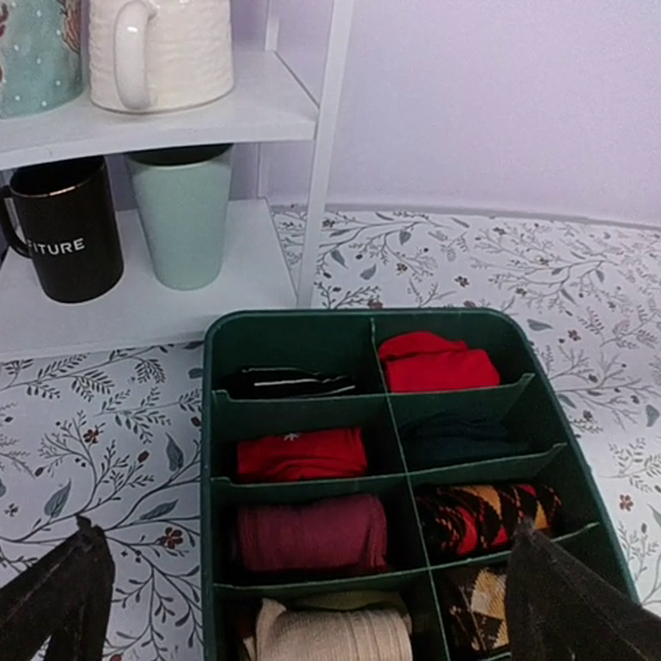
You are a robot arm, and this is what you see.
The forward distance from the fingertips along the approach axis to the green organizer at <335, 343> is 23.9 centimeters.
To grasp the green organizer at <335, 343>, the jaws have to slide right.
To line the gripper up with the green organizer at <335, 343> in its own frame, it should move 2.0 centimeters to the right and 7.2 centimeters down.
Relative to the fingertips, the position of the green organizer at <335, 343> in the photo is higher.
